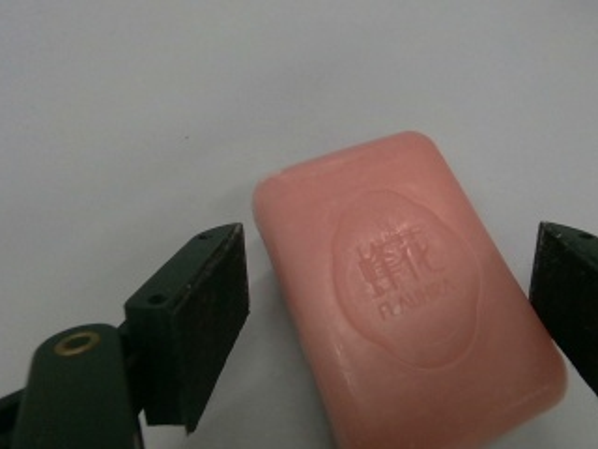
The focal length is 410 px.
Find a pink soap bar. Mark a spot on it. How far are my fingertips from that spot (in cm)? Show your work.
Where the fingertips would meet: pixel (382, 251), depth ≈ 11.4 cm
Pink soap bar: pixel (434, 358), depth ≈ 8.5 cm
Forward = object depth - fingertip depth = 8.5 - 11.4 = -2.9 cm
Right of the fingertips ≈ 0.9 cm
Down from the fingertips ≈ 2.1 cm
Straight-line distance = sqrt(forward^2 + right^2 + down^2) = sqrt((-2.9)^2 + 0.9^2 + 2.1^2) = 3.7 cm
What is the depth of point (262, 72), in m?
0.15
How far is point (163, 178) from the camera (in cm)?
13.1
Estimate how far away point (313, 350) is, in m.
0.09
